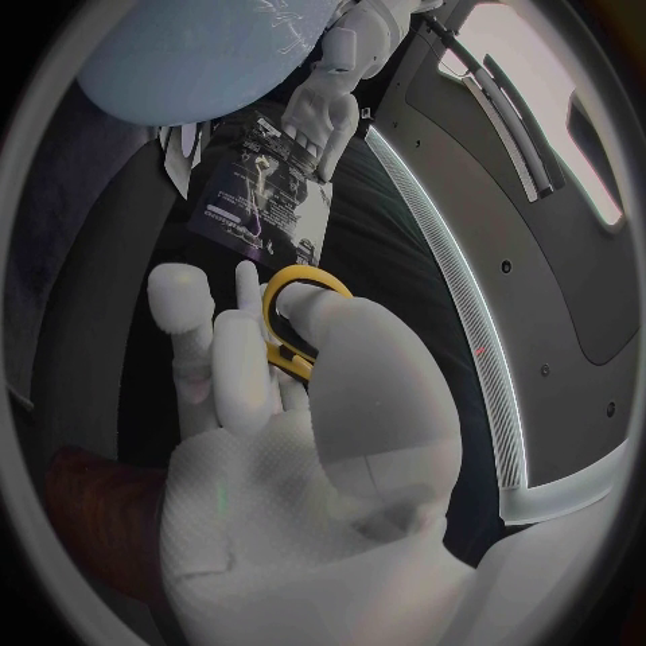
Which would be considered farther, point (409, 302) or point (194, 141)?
point (409, 302)

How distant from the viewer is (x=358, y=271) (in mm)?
863

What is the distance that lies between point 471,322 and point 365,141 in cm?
229.0

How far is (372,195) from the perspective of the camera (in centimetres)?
127.6

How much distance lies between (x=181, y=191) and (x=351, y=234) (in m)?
0.853

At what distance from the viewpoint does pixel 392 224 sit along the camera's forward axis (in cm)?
123.7

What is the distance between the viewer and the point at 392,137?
1705mm

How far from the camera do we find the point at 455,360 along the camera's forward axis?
99.5cm

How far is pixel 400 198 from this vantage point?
158.1 centimetres

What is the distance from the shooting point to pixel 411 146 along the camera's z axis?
4.909 feet

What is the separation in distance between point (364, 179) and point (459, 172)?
2.900 feet

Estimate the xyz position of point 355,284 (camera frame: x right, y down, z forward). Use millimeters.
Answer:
(177, -141, 822)

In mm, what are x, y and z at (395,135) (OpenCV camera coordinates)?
(949, -1844, 1659)

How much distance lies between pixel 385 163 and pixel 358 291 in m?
1.846

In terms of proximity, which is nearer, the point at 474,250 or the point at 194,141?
the point at 194,141

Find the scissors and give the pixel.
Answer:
[296,273]

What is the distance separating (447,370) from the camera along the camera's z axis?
3.008ft

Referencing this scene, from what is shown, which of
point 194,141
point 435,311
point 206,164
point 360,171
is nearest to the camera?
point 194,141

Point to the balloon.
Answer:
(202, 55)
